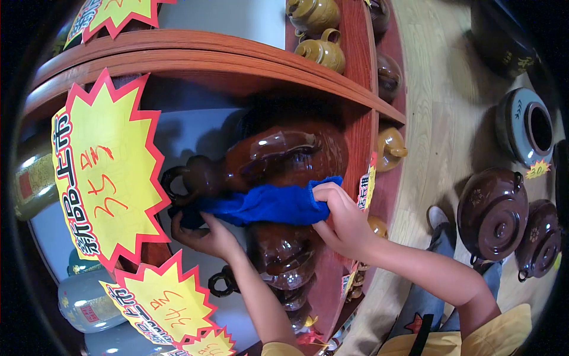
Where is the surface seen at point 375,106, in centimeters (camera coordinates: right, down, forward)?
(20.4, -19.8, 38.0)

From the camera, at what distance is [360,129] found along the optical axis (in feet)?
1.339

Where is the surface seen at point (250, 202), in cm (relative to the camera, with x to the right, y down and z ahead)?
(-6.6, 2.4, 28.4)

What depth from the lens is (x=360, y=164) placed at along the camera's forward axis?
43.2 cm

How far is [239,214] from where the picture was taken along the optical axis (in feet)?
0.904

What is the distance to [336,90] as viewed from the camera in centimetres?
24.6

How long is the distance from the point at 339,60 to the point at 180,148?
0.407 meters

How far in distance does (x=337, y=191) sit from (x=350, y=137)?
262 mm

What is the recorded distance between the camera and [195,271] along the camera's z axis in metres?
0.155

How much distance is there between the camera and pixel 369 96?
34.3cm

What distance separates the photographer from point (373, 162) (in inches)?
16.92

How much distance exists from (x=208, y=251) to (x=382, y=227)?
0.855 meters

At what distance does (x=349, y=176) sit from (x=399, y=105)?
0.566 metres

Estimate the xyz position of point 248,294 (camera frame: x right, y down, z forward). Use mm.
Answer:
(-78, 191, 279)

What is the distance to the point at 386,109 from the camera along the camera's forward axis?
1.443 ft

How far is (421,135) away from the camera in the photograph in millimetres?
680
